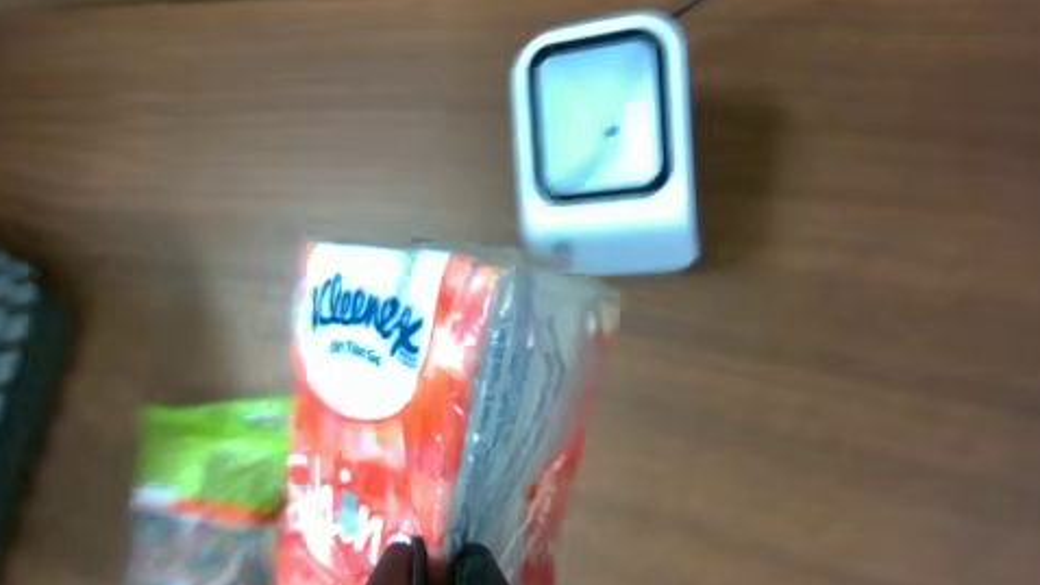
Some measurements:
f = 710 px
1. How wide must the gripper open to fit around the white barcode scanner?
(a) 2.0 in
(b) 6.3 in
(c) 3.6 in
c
